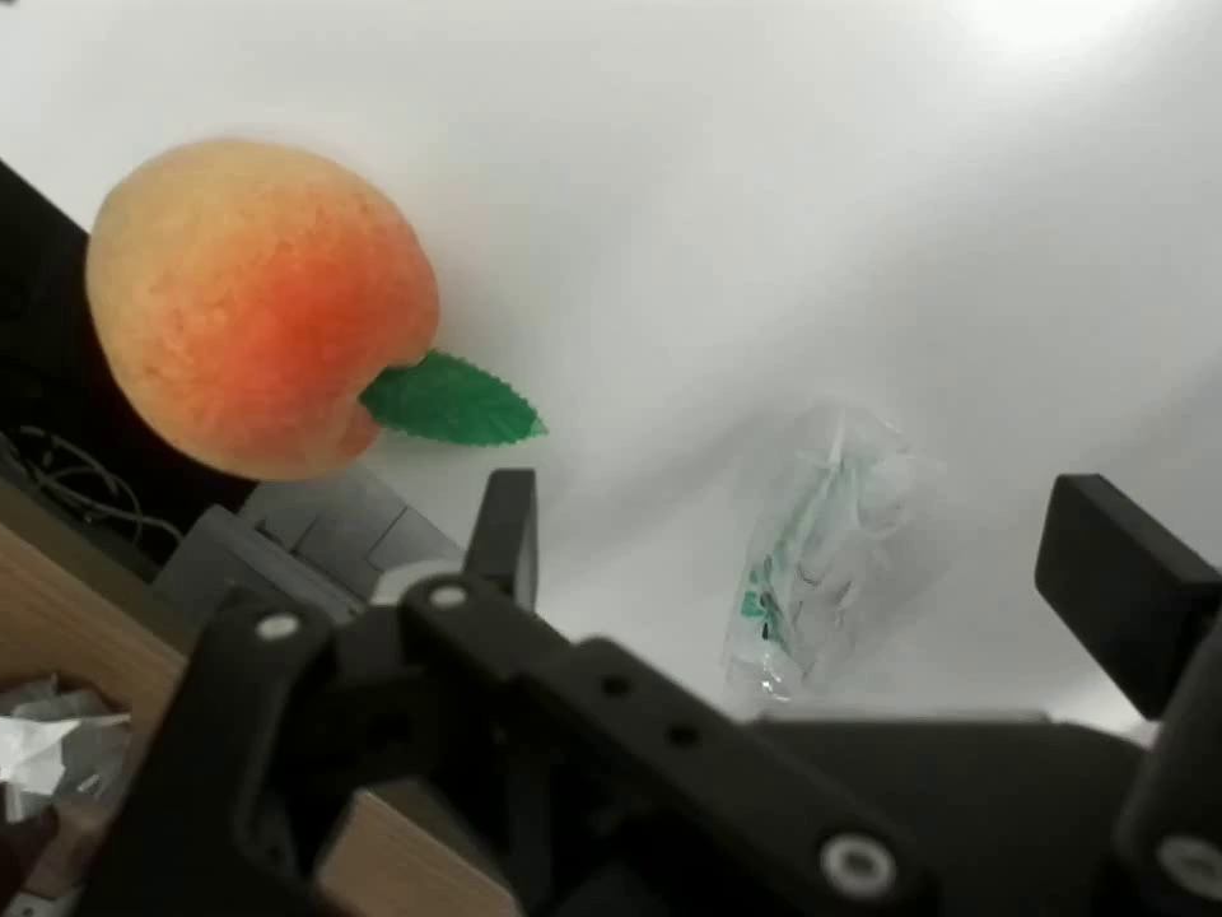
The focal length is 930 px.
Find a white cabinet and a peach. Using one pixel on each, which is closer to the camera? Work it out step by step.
White cabinet: at (662, 217), depth: about 24.8 cm
Peach: at (261, 306), depth: about 22.0 cm
Depths: 22.0 < 24.8
Closer to the camera: peach
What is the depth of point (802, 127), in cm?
23.5
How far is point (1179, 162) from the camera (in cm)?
22.6
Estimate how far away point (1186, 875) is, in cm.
6.7
